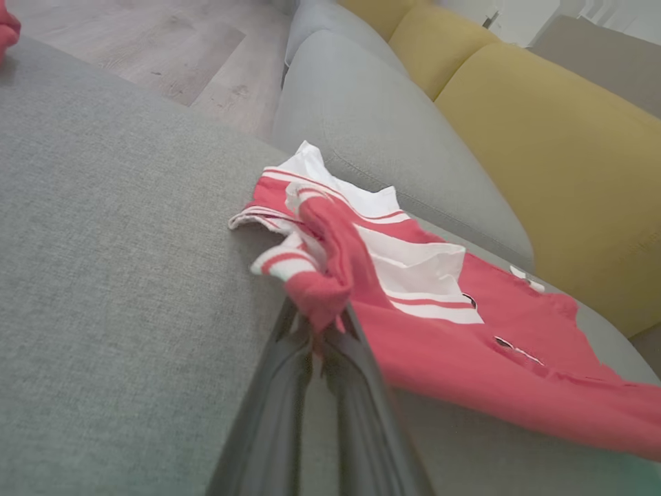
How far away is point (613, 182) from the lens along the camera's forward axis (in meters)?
0.704

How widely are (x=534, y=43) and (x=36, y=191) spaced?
1.977 m

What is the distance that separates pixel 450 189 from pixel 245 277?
54.9 cm

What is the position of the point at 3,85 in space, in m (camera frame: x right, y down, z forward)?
(-0.225, -0.112, 0.216)

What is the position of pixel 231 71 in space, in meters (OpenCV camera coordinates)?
(-0.429, -0.763, 1.458)

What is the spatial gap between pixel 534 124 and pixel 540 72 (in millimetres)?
221

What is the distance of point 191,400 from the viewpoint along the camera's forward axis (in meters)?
0.140

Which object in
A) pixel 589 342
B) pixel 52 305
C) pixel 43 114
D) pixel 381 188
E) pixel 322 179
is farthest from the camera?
pixel 381 188

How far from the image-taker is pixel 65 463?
0.350 ft

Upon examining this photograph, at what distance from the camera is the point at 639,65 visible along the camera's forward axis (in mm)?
1077

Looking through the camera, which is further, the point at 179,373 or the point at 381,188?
the point at 381,188

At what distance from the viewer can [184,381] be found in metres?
0.144

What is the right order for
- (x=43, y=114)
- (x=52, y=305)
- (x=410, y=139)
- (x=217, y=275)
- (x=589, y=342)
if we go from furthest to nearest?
(x=410, y=139), (x=589, y=342), (x=43, y=114), (x=217, y=275), (x=52, y=305)

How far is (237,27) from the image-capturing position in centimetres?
199.0

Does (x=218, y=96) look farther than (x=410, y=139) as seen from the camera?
Yes

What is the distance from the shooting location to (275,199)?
10.16 inches

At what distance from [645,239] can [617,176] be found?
0.150 meters

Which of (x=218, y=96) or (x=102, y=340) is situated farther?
(x=218, y=96)

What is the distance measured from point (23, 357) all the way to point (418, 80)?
186.9 centimetres

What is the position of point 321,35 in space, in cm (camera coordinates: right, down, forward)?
(-3.4, -77.1, 124.2)

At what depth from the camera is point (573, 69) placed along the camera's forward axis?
130.8cm

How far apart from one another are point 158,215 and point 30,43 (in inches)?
9.07

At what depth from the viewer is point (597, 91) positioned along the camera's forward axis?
872 millimetres
